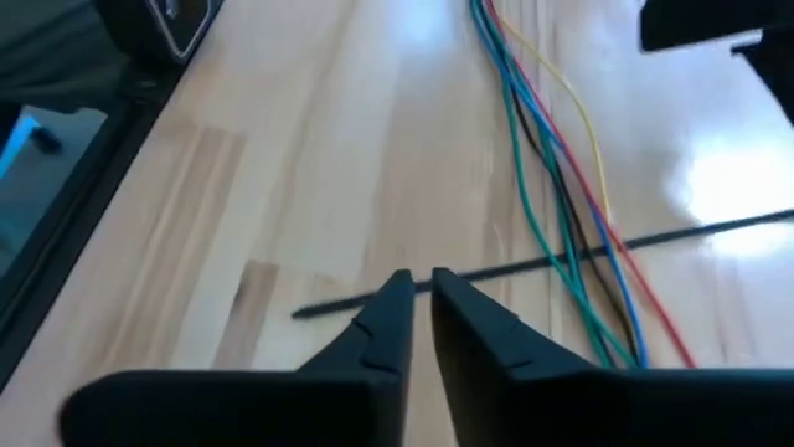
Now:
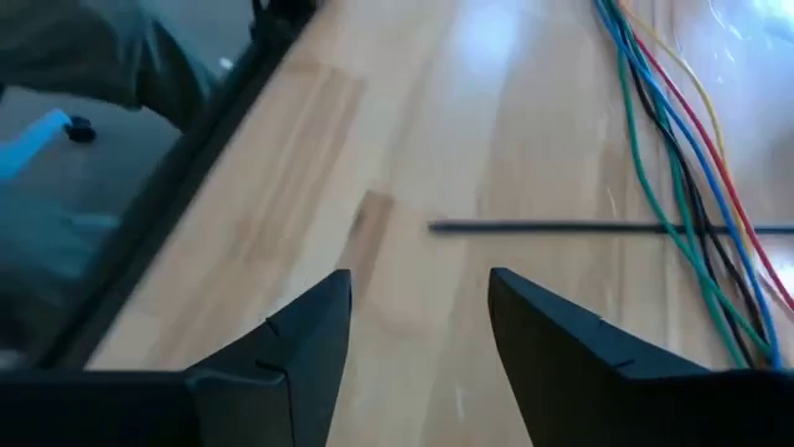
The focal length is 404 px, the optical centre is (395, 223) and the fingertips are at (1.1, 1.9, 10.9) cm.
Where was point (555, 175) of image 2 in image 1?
[442, 219]
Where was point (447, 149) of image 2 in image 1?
[332, 204]
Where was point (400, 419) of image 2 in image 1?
out of view
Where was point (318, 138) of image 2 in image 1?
[195, 208]
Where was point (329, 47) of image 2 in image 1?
[203, 105]
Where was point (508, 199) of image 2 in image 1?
[396, 250]
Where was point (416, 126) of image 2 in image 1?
[299, 181]
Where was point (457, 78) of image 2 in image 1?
[340, 123]
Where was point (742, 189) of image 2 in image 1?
[615, 205]
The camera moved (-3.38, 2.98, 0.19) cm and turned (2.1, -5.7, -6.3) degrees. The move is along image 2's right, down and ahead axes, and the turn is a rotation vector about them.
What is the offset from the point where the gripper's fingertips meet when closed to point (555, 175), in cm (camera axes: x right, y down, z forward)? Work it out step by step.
Same point in image 1: (442, 219)
Lens distortion: small
Corrected for the turn = (442, 219) rotated by (-2.1, 5.7, 6.3) degrees = (483, 241)
Disparity in x = 483 - 555 = -72 px
Pixels from centre = 483 - 395 = 88 px
Depth = (focal length * move right - pixels from centre * move ahead) / disparity = (404 * (-3.38) - 88 * 0.19) / (-72) = (-1365.52 - 16.72) / (-72) = -1382.24 / (-72) = 19.2 cm
Right of the camera = (x - centre x) * depth / focal length = (555 - 395) * 19.2 / 404 = 7.6 cm
Down from the camera = (y - centre y) * depth / focal length = (175 - 223) * 19.2 / 404 = -2.3 cm
From the fingertips = (right, down, depth) - fingertips = (7.6, -2.3, 19.2) - (1.1, 1.9, 10.9) = (6.5, -4.2, 8.3) cm
Between the fingers? no
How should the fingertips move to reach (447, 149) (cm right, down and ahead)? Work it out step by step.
Same point in image 1: (332, 204)
Lens distortion: small
Corrected for the turn = (332, 204) rotated by (-2.1, 5.7, 6.3) degrees = (374, 214)
Disparity in x = 374 - 447 = -73 px
Pixels from centre = 374 - 395 = -21 px
Depth = (focal length * move right - pixels from centre * move ahead) / disparity = (404 * (-3.38) - (-21) * 0.19) / (-73) = (-1365.52 - (-3.99)) / (-73) = -1361.53 / (-73) = 18.7 cm
Right of the camera = (x - centre x) * depth / focal length = (447 - 395) * 18.7 / 404 = 2.4 cm
Down from the camera = (y - centre y) * depth / focal length = (149 - 223) * 18.7 / 404 = -3.4 cm
From the fingertips = (right, down, depth) - fingertips = (2.4, -3.4, 18.7) - (1.1, 1.9, 10.9) = (1.3, -5.3, 7.8) cm
Between the fingers? no
